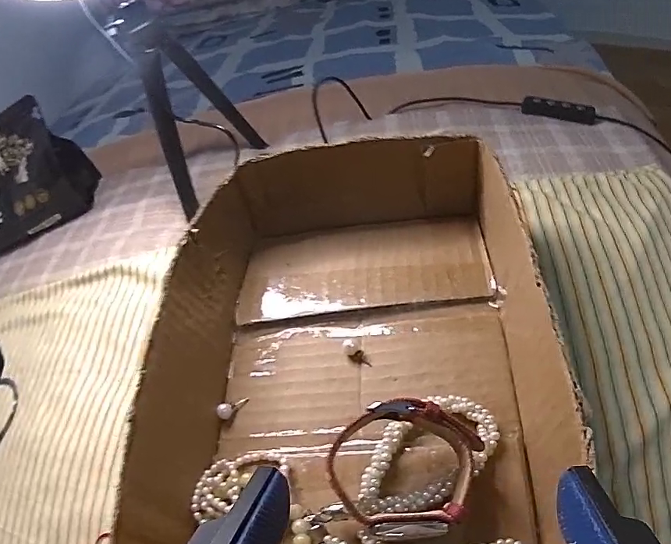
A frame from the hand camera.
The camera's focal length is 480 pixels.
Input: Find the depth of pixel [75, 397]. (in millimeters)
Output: About 292 mm from the camera.
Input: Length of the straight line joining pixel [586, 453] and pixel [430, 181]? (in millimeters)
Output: 206 mm or so.
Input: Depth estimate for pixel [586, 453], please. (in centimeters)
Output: The camera is 13.3 cm from pixel [586, 453].
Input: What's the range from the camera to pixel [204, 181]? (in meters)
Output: Looks like 0.446 m.
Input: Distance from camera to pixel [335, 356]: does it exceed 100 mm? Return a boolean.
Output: True
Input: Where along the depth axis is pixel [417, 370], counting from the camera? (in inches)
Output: About 9.4 in from the camera.
